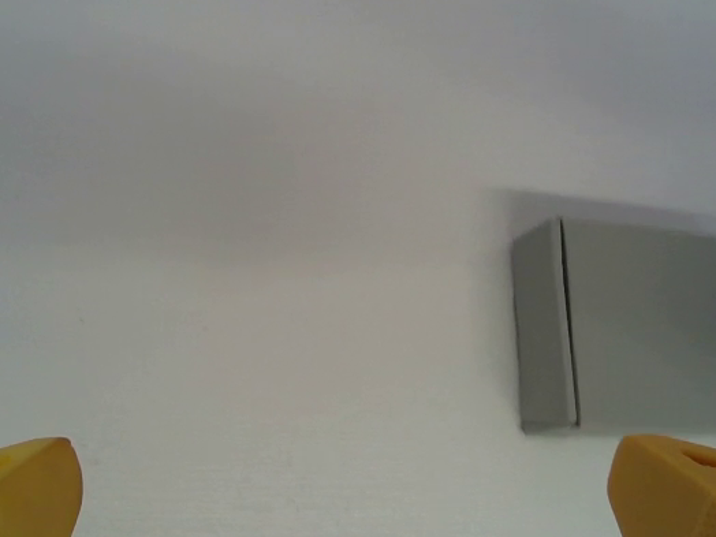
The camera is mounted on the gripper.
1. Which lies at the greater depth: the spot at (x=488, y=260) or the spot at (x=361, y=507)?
the spot at (x=488, y=260)
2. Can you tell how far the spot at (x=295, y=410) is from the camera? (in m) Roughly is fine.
0.26 m
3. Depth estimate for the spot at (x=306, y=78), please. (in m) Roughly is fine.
0.30 m
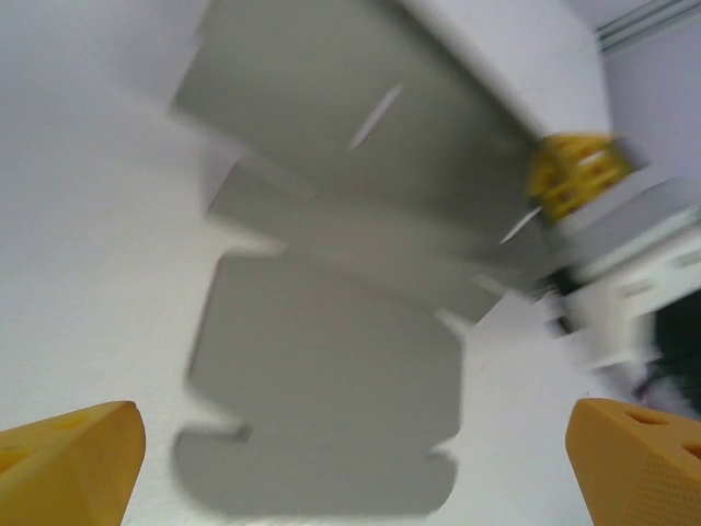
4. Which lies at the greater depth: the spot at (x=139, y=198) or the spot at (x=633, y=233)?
the spot at (x=139, y=198)
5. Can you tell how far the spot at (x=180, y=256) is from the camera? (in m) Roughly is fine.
0.21 m
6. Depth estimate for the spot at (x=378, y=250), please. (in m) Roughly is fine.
0.29 m
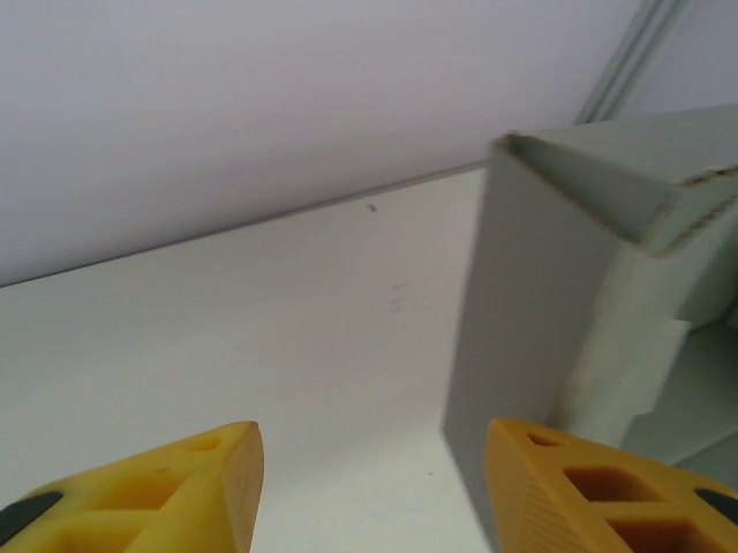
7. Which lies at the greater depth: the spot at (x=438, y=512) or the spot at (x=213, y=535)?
the spot at (x=438, y=512)
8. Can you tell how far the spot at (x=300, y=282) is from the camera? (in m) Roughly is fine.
0.48 m
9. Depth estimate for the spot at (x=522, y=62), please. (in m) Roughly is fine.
0.54 m
